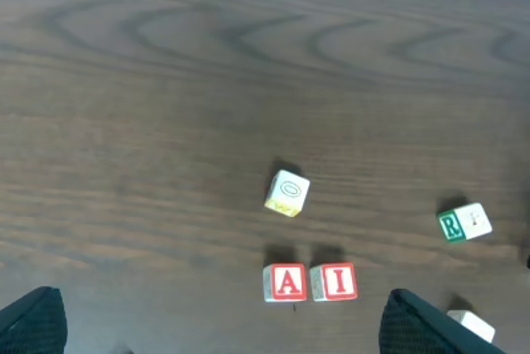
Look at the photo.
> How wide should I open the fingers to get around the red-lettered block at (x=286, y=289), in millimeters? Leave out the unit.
35
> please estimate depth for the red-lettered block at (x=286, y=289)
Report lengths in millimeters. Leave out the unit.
363
